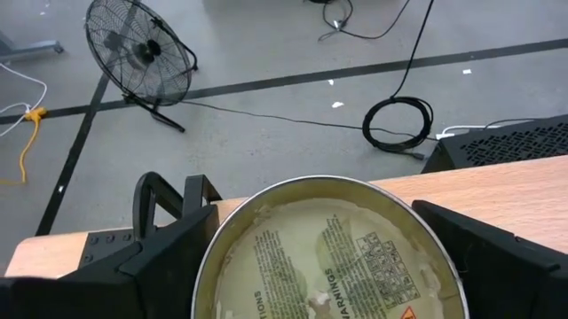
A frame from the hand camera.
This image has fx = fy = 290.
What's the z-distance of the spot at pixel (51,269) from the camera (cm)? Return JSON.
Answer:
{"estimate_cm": 33}
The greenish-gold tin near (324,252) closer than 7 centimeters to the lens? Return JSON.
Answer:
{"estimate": false}
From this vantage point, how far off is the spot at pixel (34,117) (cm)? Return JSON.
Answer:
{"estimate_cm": 174}
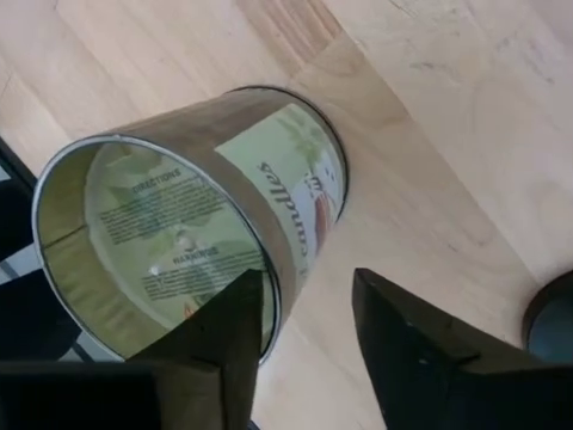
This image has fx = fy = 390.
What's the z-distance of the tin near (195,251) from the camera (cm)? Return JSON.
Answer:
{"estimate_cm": 12}
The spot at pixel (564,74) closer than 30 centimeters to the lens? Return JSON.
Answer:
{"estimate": true}
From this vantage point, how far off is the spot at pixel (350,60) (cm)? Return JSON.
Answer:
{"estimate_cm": 15}
